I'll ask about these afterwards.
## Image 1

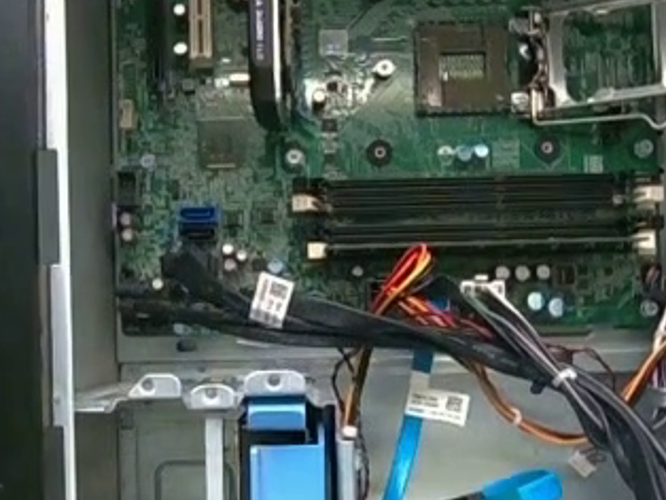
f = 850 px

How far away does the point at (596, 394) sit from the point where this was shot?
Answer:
315 mm
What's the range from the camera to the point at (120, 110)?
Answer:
386 mm
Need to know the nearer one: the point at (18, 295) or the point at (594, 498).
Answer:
the point at (18, 295)
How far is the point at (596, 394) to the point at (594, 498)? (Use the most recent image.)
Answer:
101 mm
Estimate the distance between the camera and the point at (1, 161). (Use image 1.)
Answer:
224 mm
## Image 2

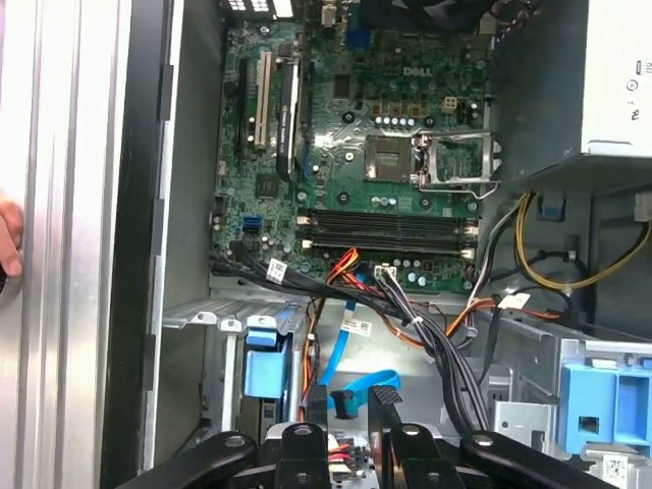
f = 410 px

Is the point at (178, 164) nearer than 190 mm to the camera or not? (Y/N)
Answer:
N
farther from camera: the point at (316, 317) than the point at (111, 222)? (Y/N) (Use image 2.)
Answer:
N
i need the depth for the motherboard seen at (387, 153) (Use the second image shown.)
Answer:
372 mm
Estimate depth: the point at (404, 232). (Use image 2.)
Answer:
363 mm
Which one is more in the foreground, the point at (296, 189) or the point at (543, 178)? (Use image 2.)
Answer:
the point at (543, 178)
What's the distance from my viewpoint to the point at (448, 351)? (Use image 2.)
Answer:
293 mm
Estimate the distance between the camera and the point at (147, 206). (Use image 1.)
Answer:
381 mm
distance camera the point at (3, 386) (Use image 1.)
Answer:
218 mm
